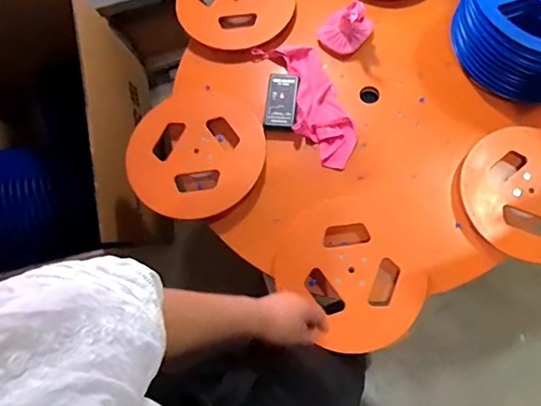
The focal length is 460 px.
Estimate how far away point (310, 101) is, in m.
1.022
